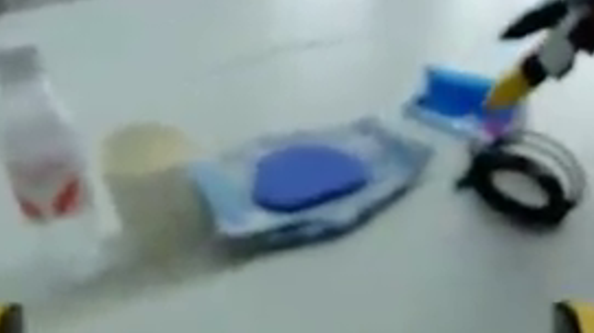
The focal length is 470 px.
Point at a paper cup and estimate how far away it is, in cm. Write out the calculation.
Position in the image: (158, 204)
Opposite edges: (112, 199), (192, 184)
Apparent size = √((192 - 112)² + (199 - 184)²) = 81 px
True size ≈ 5.8 cm
Distance = focal length · true size / apparent size = 470 · 5.8 / 81 = 33.7 cm
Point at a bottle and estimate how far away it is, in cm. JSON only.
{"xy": [40, 147], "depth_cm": 25.6}
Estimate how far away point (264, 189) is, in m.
0.384
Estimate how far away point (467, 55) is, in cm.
71.6
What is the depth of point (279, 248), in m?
0.346
